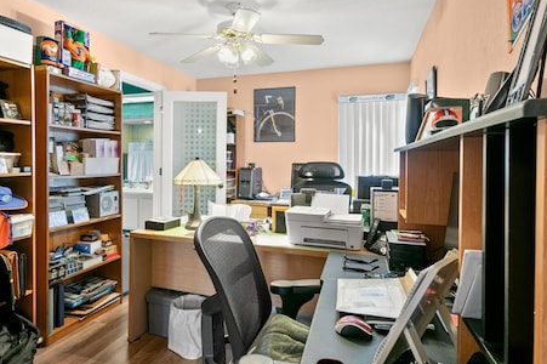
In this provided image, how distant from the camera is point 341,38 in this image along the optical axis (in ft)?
12.0

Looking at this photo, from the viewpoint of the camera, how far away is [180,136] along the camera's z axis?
4.26 metres

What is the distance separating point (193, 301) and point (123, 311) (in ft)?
2.94

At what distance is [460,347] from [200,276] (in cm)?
203

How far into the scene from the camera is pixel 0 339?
2081 mm

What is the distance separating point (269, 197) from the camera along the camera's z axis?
15.5ft

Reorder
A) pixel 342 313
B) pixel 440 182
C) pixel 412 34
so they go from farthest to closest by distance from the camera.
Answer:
1. pixel 412 34
2. pixel 440 182
3. pixel 342 313

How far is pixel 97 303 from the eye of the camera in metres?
2.97

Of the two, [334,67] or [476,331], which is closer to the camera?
[476,331]

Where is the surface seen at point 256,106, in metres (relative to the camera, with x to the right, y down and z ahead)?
(-0.25, -1.05, 5.10)

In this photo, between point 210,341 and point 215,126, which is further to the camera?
point 215,126

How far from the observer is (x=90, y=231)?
10.2 ft

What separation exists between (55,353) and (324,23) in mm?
3221

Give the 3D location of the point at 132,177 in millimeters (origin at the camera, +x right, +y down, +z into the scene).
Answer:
(-2272, -72, 5847)

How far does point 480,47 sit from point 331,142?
3092 mm

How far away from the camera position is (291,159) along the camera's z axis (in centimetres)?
500

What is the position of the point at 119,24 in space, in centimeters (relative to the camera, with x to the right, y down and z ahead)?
(-134, -137, 306)

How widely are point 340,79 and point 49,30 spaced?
3335 millimetres

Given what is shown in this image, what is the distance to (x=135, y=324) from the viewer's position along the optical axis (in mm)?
2602

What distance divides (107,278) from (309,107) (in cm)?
313

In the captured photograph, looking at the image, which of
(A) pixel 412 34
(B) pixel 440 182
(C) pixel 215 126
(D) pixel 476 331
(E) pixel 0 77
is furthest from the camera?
(C) pixel 215 126

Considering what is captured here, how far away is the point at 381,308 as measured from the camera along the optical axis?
135 cm
